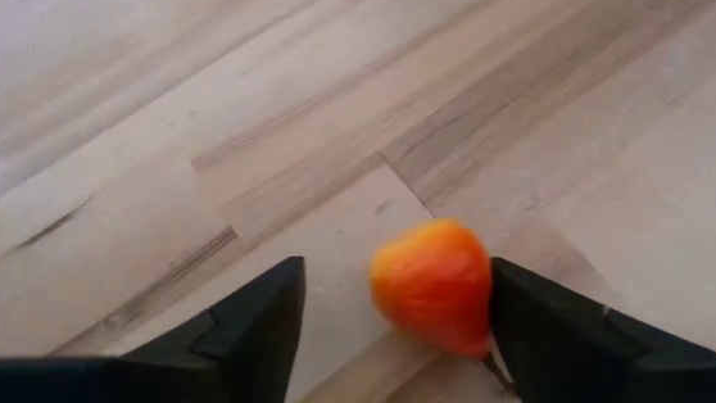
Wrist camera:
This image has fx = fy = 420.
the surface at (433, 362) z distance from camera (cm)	11.2
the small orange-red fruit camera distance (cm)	9.9
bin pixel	not in view
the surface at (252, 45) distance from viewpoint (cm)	15.4
